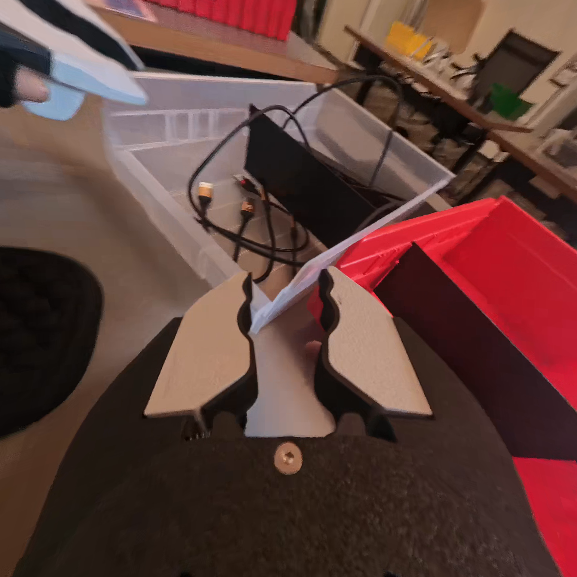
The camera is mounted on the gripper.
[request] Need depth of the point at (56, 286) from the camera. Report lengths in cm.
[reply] 16.3 centimeters, roughly.
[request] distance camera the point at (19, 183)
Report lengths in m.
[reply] Around 0.218 meters.
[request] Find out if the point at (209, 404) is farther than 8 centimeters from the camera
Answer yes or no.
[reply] no
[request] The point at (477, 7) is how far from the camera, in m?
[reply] 1.239 meters or so.
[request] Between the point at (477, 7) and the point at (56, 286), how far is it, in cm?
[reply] Straight line: 211.7 centimeters.
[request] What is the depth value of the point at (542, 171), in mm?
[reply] It's about 1087 millimeters away.
